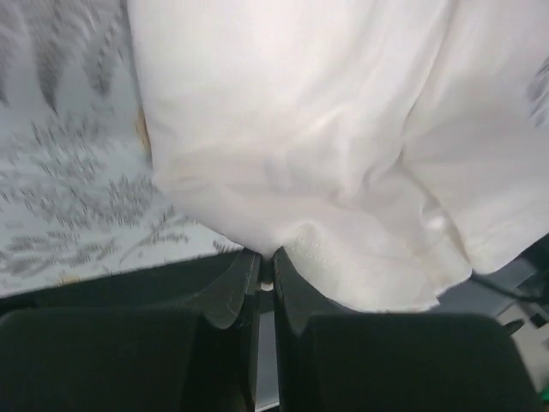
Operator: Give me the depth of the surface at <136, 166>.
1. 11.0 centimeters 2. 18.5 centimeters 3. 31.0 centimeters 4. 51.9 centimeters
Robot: 2.
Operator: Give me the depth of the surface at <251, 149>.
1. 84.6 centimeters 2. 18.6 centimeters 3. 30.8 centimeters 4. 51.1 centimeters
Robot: 2.
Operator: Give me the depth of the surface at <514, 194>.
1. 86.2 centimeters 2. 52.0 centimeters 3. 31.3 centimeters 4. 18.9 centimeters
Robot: 4.
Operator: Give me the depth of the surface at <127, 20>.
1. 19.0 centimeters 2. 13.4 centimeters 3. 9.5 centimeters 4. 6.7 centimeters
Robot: 2.
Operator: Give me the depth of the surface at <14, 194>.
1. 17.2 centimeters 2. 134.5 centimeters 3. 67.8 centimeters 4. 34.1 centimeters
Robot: 1.
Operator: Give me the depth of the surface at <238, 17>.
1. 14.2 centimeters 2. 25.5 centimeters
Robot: 1.
